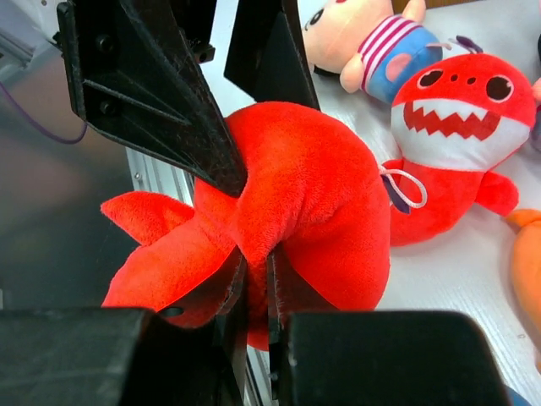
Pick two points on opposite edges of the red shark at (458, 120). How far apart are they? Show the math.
Actual size ~ 13.9 cm
Edges: (453, 57), (466, 210)
Size in pixels = sqrt((466 - 453)**2 + (210 - 57)**2) = 154 px
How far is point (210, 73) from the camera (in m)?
0.533
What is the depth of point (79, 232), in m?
0.534
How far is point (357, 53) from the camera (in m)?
0.370
